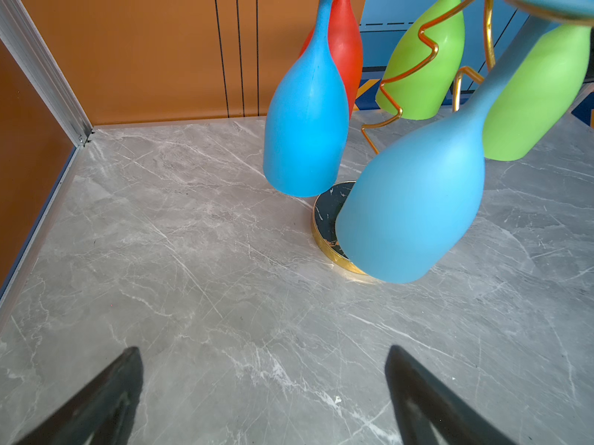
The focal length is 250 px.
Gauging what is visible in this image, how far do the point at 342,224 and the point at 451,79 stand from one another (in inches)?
9.50

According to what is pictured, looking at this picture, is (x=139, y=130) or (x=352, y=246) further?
(x=139, y=130)

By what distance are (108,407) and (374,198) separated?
167 mm

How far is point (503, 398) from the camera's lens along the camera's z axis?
310mm

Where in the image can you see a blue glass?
[415,208]

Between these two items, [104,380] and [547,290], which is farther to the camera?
[547,290]

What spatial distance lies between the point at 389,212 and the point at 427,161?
1.39 inches

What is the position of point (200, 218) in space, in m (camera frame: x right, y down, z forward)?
(-0.161, -0.006, 0.393)

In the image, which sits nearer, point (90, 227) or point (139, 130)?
point (90, 227)

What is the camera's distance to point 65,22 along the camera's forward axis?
0.386 metres

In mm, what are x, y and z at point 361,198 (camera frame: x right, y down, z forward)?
(45, -16, 190)

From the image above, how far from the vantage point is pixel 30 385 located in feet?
0.804

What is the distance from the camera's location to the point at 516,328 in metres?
0.358

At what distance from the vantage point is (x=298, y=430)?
0.866ft

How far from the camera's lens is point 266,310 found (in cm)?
32.7

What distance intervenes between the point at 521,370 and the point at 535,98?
0.916ft

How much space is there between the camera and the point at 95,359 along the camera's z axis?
268mm

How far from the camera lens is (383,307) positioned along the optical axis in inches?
13.76
